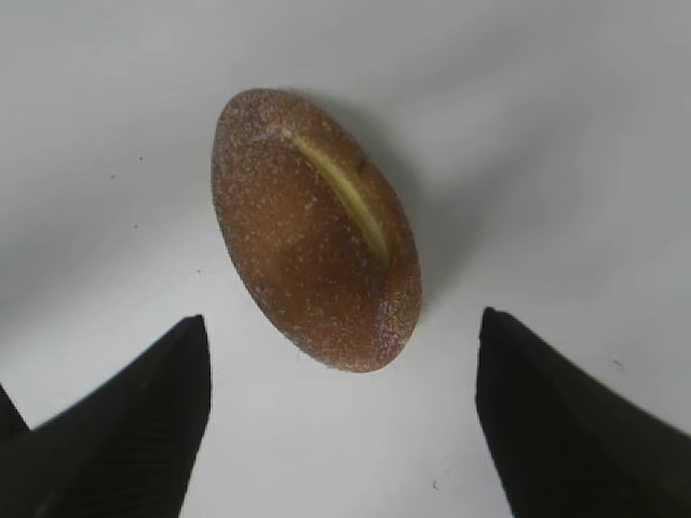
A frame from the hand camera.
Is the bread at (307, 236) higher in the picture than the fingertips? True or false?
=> true
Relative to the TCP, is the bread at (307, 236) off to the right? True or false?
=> false
